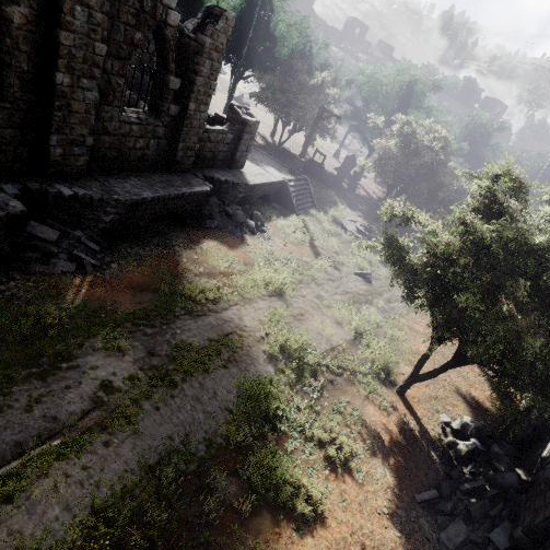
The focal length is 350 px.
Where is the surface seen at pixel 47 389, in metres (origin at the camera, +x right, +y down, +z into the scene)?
(-4.35, 2.21, 7.07)

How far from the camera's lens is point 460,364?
33.2 feet

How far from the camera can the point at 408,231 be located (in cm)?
3352

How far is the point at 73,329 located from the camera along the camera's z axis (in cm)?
855

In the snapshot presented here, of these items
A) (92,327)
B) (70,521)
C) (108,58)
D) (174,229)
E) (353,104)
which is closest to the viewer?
(70,521)

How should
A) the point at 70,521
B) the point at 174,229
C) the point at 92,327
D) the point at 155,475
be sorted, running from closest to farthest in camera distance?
the point at 70,521 < the point at 155,475 < the point at 92,327 < the point at 174,229

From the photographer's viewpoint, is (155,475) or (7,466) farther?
(155,475)

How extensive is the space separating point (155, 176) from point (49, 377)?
9.45 meters

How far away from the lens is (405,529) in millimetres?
7530

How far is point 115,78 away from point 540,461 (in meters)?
17.2

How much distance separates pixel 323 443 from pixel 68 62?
1183 cm

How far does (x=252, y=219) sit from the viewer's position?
60.4 feet

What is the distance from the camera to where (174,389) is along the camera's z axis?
8181 mm

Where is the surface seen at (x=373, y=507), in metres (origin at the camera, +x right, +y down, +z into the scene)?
(2.22, 5.19, 7.68)

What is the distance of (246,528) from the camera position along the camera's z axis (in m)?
6.39

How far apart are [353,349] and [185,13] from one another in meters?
32.1

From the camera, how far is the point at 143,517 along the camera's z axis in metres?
5.95

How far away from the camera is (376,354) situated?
1265cm

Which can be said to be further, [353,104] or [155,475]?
[353,104]

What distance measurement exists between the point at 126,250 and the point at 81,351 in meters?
4.79

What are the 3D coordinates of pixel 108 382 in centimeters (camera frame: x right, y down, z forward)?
(-351, 228, 773)

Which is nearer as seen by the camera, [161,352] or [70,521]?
[70,521]

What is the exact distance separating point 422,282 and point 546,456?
19.9 feet
